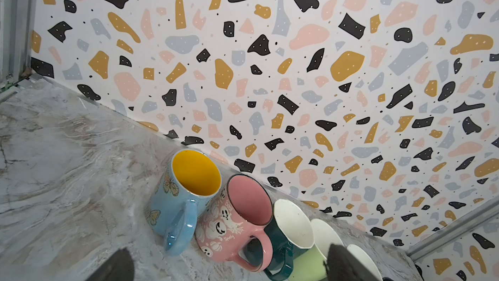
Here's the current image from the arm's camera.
Query: Report fingertip-to-green mug at x=309, y=272 range. Tell me briefly.
Result: Approximately 39.5 centimetres.
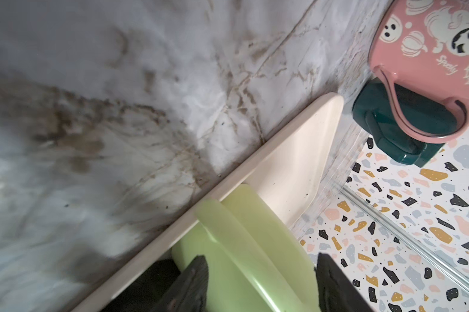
Query: Report fingertip-to-pink ghost-print mug at x=462, y=41 range. Tell me briefly.
Result: Approximately 22.5 centimetres.
